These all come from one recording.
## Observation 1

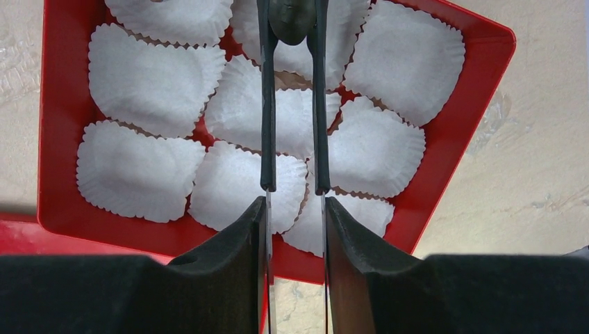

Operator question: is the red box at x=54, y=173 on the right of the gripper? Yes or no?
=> no
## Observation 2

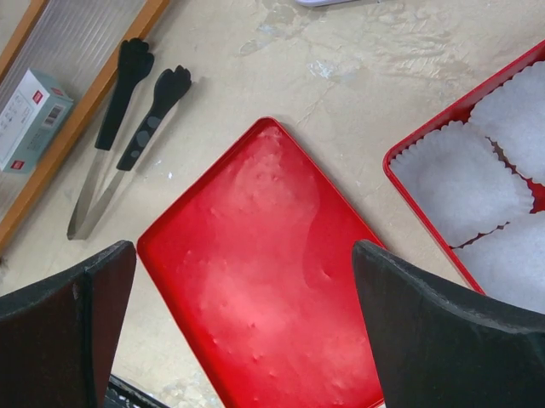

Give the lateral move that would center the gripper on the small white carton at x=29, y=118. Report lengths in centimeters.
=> 24.2 centimetres left
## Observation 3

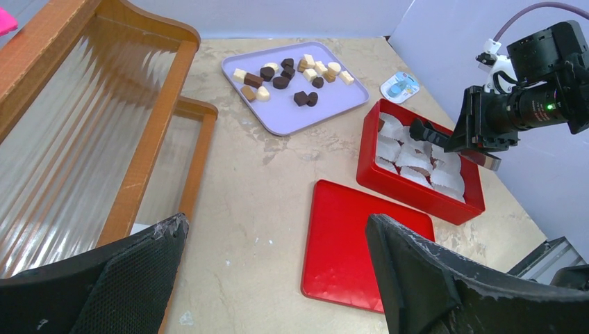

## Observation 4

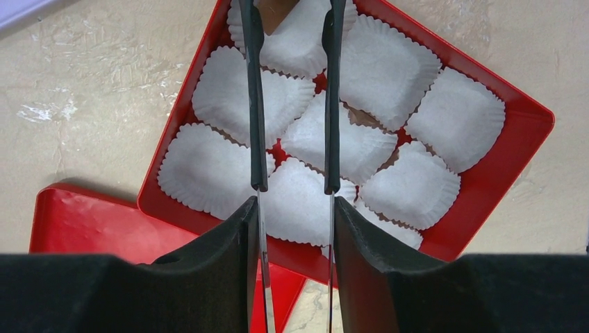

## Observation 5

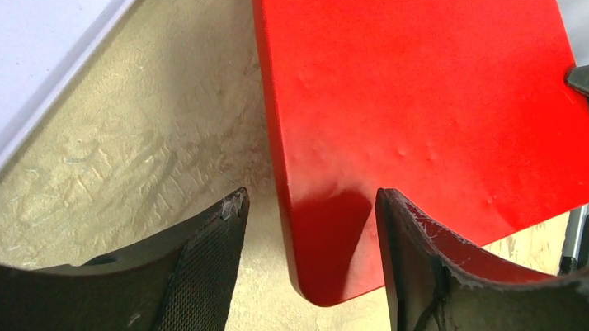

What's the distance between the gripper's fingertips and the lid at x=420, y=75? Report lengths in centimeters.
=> 8.0 centimetres
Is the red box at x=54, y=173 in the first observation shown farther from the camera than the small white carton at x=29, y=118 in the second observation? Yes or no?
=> no
